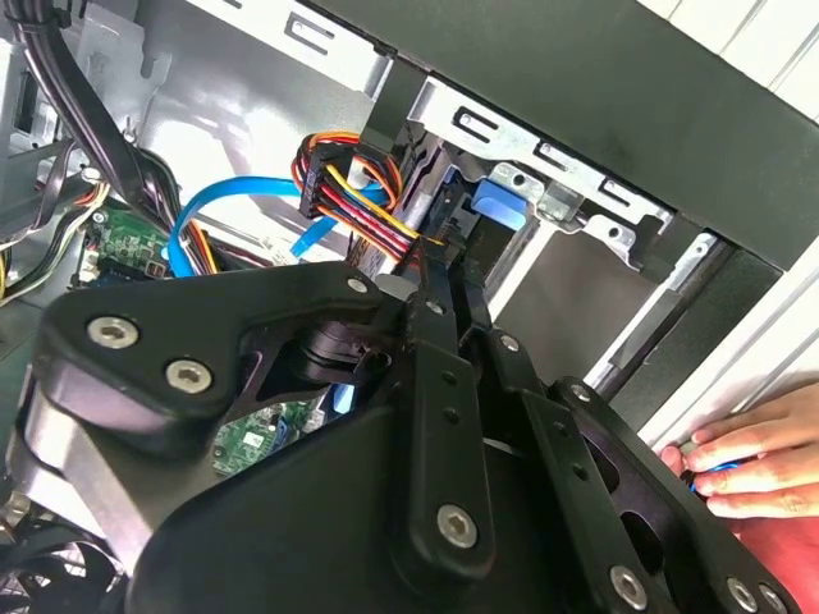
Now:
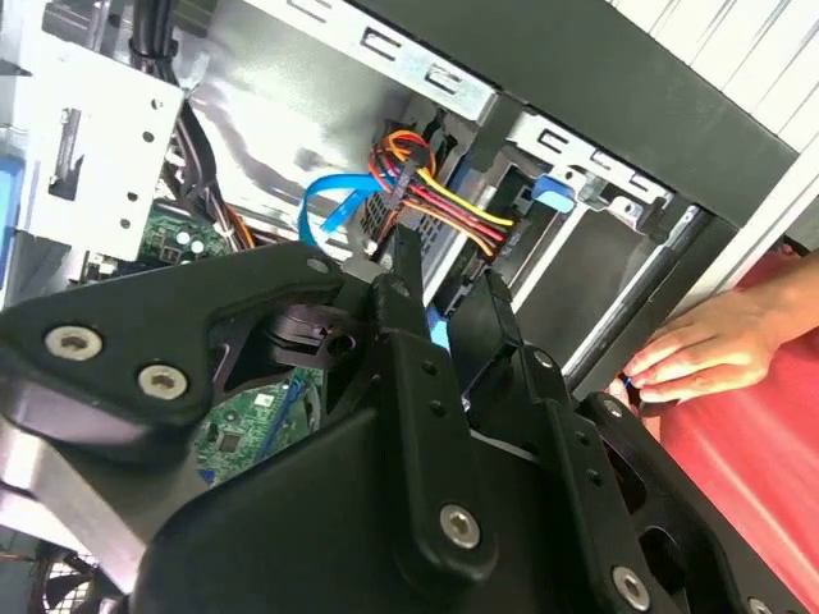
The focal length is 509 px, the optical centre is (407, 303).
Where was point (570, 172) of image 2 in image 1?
[519, 175]
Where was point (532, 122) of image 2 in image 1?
[443, 96]
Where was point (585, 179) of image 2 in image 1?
[544, 187]
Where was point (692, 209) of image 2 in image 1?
[707, 238]
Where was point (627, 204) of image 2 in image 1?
[612, 226]
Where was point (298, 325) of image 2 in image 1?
moved
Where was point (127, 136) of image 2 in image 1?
out of view
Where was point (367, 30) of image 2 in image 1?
out of view
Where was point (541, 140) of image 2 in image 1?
[459, 122]
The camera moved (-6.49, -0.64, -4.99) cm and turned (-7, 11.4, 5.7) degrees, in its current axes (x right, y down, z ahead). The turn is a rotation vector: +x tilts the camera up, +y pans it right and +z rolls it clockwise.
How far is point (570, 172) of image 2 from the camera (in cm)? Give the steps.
Match in image 1: (519, 175)
Lens distortion: small
Without the rotation = (519, 175) rotated by (7, -11.4, -5.7) degrees = (402, 104)
Shift in x = 402 - 570 = -168 px
Pixels from centre = 402 - 407 = -5 px
Depth = (focal length * move right - pixels from centre * move ahead) / shift = (509 * (-6.49) - (-5) * (-4.99)) / (-168) = (-3303.41 - 24.95) / (-168) = -3328.36 / (-168) = 19.8 cm
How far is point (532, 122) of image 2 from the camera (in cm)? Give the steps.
Match in image 1: (443, 96)
Lens distortion: small
Without the rotation = (443, 96) rotated by (7, -11.4, -5.7) degrees = (315, 19)
Shift in x = 315 - 532 = -217 px
Pixels from centre = 315 - 407 = -92 px
Depth = (focal length * move right - pixels from centre * move ahead) / shift = (509 * (-6.49) - (-92) * (-4.99)) / (-217) = (-3303.41 - 459.08) / (-217) = -3762.49 / (-217) = 17.3 cm
